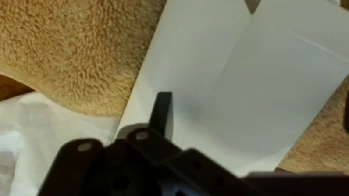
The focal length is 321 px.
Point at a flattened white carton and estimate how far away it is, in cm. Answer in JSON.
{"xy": [246, 74], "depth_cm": 14.8}
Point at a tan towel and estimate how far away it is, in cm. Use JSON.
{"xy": [71, 9], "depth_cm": 16.7}
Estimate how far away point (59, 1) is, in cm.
16.5
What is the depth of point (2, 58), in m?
0.181
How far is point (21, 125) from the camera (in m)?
0.204
